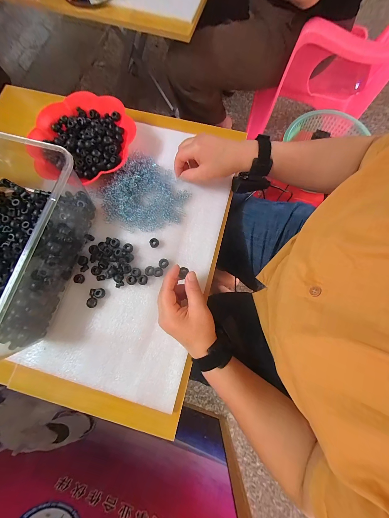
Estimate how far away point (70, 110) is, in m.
0.405
